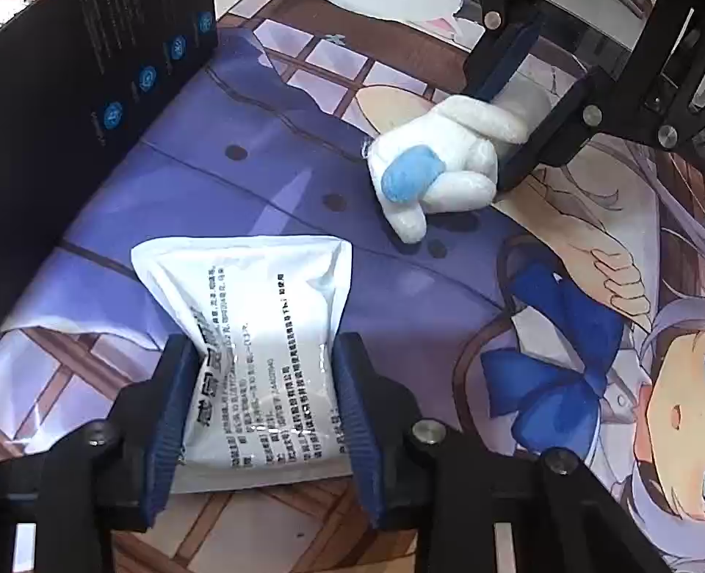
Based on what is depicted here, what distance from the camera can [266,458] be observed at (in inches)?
4.42

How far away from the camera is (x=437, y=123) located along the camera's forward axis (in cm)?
15.4

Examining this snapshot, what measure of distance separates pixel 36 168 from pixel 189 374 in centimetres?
7.2

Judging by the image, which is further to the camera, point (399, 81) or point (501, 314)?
point (399, 81)

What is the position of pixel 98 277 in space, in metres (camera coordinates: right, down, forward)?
(-0.083, -0.001, 0.131)

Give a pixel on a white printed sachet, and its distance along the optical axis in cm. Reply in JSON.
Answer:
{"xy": [255, 329], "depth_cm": 13.1}

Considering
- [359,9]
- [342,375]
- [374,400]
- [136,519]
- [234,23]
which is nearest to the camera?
[136,519]

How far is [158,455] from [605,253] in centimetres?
18.9

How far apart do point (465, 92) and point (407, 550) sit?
167 millimetres

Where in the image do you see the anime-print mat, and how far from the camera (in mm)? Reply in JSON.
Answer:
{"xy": [269, 152], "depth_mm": 164}

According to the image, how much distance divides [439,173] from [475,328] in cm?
5.4

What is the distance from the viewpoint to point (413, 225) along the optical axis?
5.84 inches

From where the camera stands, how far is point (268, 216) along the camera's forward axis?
0.500 feet

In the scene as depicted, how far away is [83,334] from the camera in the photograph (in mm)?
122

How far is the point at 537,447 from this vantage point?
14.0 cm

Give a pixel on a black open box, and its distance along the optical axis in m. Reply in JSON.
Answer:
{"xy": [26, 130], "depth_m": 0.089}

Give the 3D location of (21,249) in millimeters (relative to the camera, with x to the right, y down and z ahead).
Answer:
(-97, -9, 107)

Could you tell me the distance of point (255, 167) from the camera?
0.524ft

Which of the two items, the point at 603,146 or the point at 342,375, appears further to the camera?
the point at 603,146

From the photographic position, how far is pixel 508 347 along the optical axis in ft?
0.501
